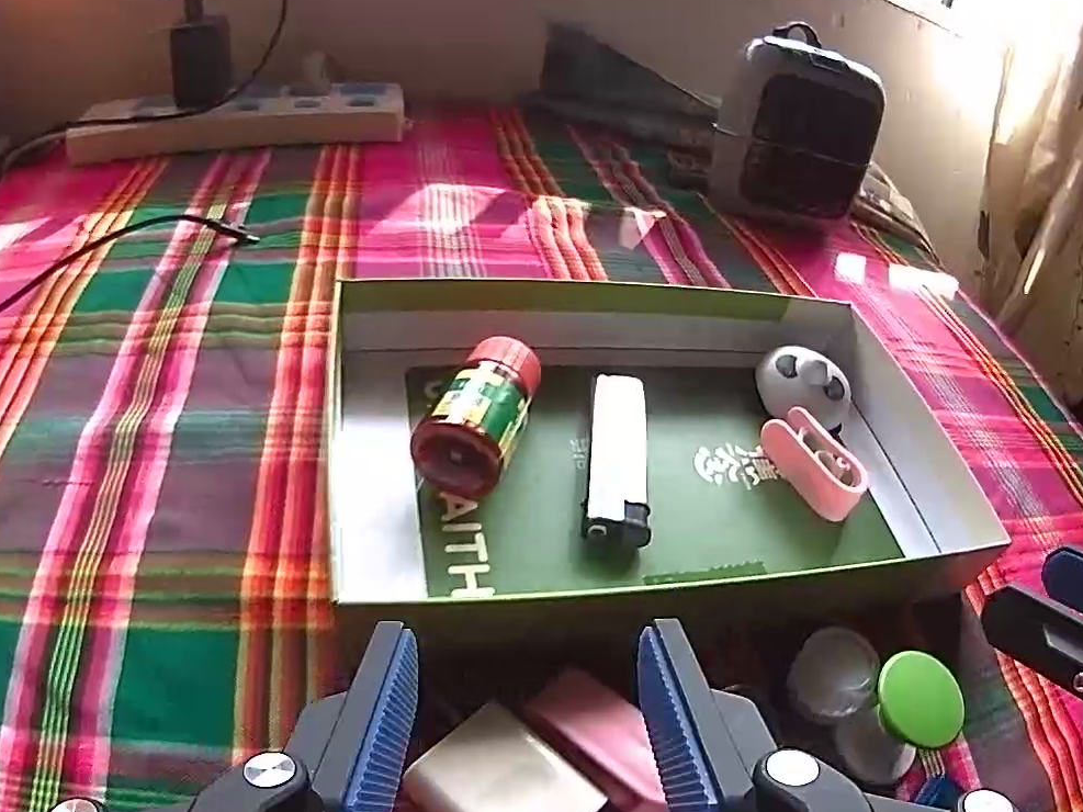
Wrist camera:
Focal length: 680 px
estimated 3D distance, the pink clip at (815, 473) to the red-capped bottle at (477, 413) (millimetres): 134
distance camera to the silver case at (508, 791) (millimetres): 148
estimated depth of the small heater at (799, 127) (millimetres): 386
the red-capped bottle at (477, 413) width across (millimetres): 29
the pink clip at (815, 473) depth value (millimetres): 246
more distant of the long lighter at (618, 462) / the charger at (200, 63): charger
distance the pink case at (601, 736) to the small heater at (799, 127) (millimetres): 407
